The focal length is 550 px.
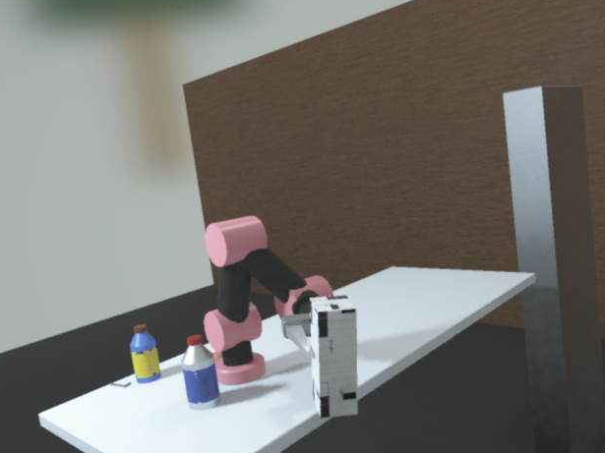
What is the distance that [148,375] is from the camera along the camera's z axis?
1327 millimetres

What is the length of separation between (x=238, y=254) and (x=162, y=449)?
1.330ft

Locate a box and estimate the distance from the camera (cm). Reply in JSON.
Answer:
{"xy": [334, 356], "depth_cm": 95.3}

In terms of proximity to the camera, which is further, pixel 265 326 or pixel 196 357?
pixel 265 326

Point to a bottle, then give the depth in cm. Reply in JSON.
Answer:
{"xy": [200, 375], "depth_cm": 113.3}

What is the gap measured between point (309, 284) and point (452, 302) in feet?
2.02

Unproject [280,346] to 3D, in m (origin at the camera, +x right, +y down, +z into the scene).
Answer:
(-0.059, 0.324, 1.475)

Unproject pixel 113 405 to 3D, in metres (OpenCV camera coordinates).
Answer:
(-0.426, 0.405, 1.222)

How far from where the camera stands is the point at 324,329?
93.9 centimetres

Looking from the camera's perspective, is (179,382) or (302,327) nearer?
(302,327)

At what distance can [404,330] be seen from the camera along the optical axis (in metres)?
1.48

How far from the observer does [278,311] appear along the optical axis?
1276 mm

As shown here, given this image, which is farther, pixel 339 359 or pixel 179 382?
pixel 179 382

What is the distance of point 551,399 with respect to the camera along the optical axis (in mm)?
2250

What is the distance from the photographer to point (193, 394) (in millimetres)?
1140

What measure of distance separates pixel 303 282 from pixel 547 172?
1.29 m

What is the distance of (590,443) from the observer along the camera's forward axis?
2.41 metres

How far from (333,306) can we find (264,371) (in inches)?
16.46

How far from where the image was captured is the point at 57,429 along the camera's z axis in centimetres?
116.1
